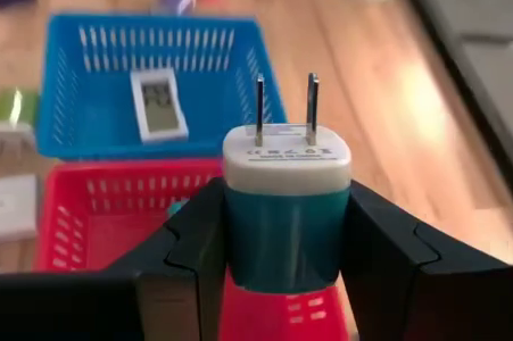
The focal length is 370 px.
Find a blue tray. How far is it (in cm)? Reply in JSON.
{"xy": [102, 46], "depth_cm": 28.2}
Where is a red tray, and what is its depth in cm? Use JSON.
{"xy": [108, 200], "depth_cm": 23.2}
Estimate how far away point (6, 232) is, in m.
0.213
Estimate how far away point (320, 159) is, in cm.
8.5
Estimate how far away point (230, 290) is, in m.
0.241
